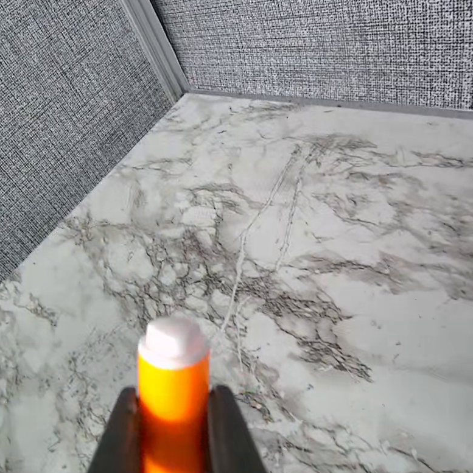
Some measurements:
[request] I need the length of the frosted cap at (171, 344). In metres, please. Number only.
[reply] 0.014
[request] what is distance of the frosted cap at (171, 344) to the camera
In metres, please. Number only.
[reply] 0.083
